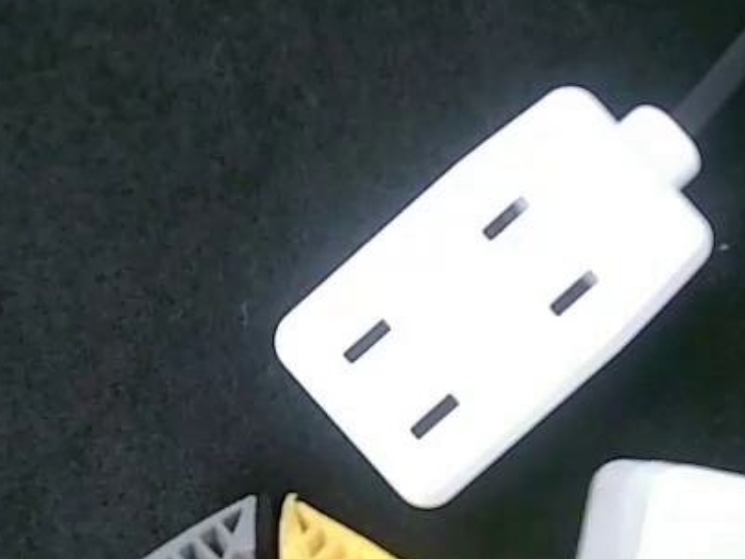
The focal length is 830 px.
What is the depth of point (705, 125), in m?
0.118
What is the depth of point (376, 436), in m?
0.098
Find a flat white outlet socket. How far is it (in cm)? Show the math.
Position in the image: (493, 315)
Edge pixels: (343, 430), (681, 129)
Apparent span = √((681 - 343)² + (430 - 129)²) = 453 px
Real span ≈ 5.5 cm
Distance = focal length × real span / apparent span = 830 × 5.5 / 453 = 10.1 cm
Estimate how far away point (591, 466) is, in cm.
11.9
